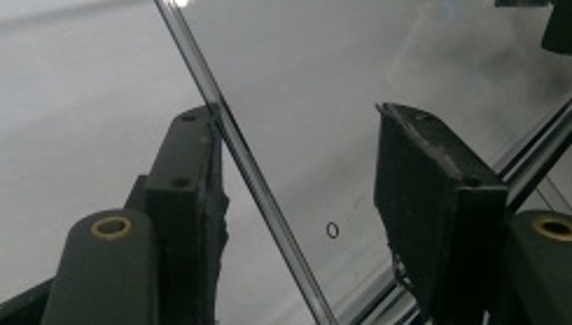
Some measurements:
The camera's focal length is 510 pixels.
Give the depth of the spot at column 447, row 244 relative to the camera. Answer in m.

About 0.073 m.

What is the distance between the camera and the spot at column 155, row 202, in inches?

About 2.9 in.

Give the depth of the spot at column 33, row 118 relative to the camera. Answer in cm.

About 12.4 cm.

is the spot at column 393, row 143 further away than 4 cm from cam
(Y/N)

Y.

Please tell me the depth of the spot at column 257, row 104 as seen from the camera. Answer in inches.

About 5.8 in.

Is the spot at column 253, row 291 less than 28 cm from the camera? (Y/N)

Y.

